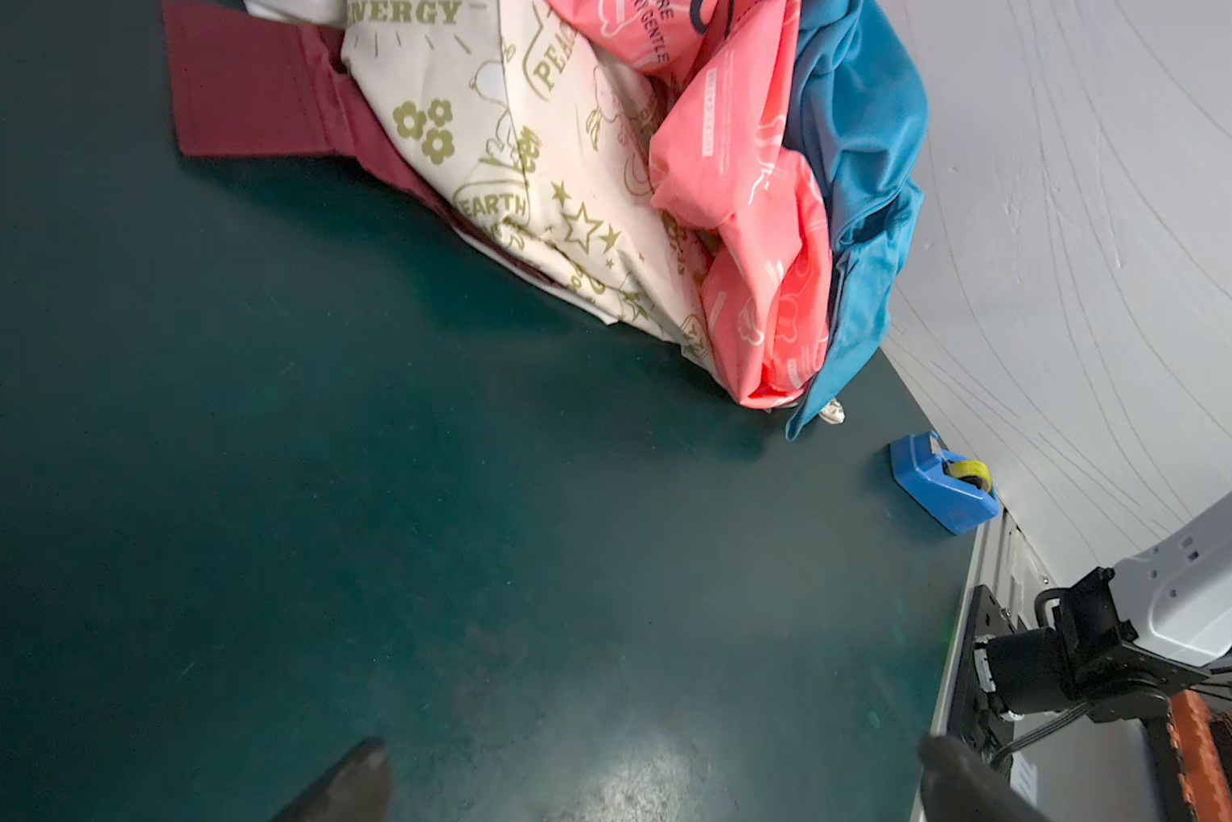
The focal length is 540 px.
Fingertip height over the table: 15.0 centimeters.
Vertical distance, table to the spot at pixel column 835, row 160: 15.1 centimeters.
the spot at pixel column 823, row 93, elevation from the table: 16.1 centimeters.
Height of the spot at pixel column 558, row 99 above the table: 8.5 centimeters.
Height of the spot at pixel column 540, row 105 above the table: 8.1 centimeters.
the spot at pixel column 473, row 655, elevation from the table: 0.0 centimeters.
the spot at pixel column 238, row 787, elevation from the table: 0.0 centimeters.
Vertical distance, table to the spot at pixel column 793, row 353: 7.6 centimeters.
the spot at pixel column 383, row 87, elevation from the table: 3.8 centimeters.
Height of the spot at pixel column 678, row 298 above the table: 4.2 centimeters.
